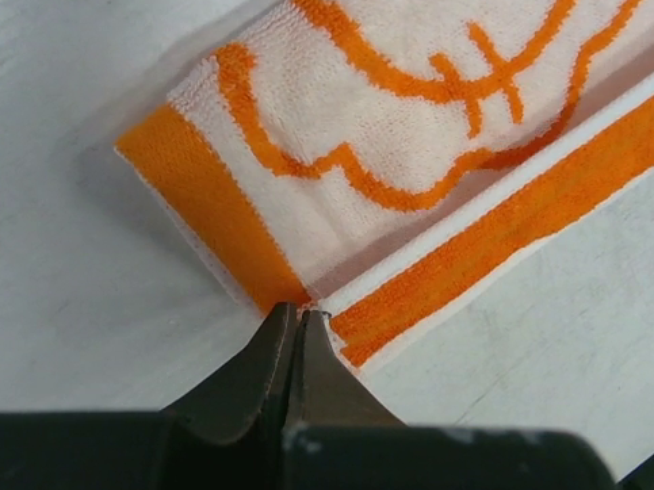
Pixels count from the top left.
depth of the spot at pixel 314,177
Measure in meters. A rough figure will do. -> ~0.15 m
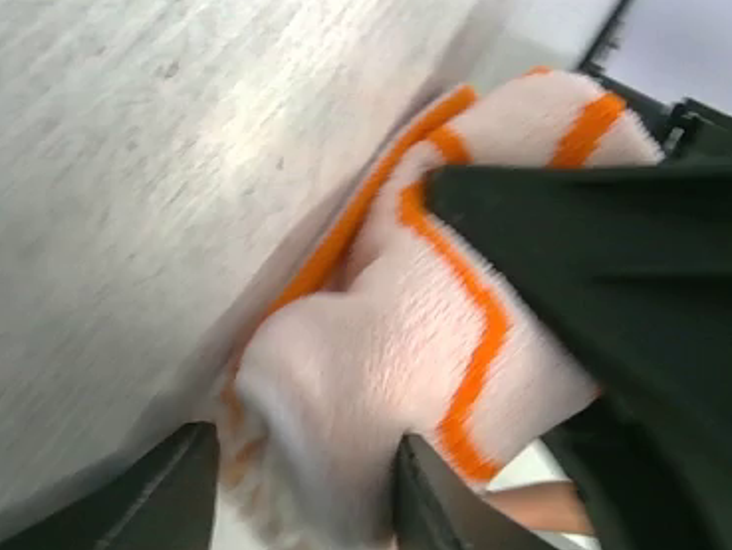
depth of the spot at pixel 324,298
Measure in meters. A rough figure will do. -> ~0.15 m
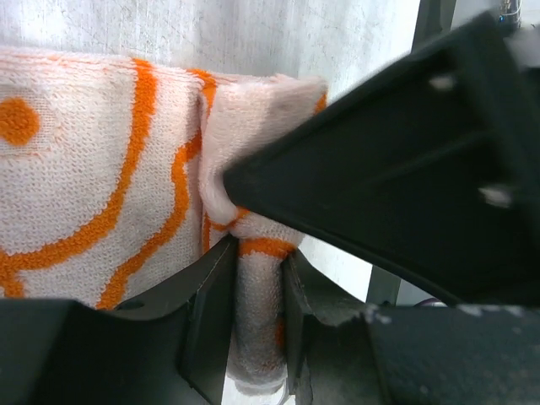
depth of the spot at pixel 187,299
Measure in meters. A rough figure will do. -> ~0.08 m
